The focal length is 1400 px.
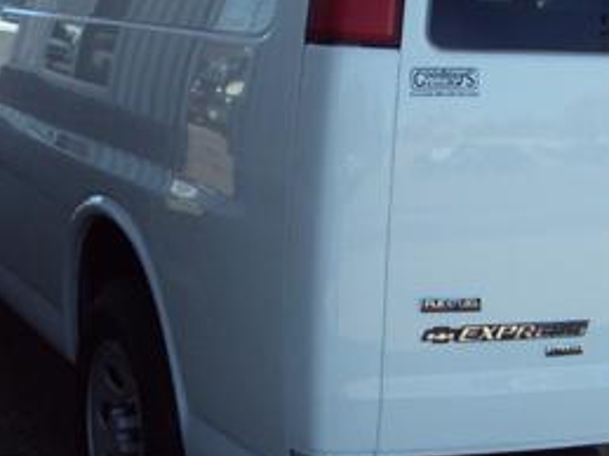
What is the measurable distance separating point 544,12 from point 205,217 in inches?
33.5

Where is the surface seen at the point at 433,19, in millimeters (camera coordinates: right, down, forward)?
(245, -394, 2633)

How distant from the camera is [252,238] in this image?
111 inches

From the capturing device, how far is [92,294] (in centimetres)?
392

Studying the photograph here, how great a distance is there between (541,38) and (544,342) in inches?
23.6

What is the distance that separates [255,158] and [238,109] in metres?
0.14

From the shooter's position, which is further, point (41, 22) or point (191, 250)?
point (41, 22)

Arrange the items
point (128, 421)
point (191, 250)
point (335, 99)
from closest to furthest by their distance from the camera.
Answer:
point (335, 99)
point (191, 250)
point (128, 421)

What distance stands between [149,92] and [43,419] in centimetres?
200

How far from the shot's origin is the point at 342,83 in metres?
2.60

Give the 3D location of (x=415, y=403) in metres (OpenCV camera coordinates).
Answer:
(0.21, 0.34, 2.71)

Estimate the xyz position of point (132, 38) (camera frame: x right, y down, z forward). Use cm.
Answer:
(-43, -48, 354)

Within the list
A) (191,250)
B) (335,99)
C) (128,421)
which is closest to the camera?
(335,99)

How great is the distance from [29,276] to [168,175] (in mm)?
1425

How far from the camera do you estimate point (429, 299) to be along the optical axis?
2.68m

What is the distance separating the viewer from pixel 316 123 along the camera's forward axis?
2.63m

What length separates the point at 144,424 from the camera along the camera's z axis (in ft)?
11.2

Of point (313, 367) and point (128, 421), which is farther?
point (128, 421)

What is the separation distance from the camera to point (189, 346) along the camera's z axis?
10.4 feet

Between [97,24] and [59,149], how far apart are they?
0.44 metres

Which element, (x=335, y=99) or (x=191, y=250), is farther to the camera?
(x=191, y=250)

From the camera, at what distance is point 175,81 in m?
3.24

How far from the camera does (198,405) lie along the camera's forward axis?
3.15 m
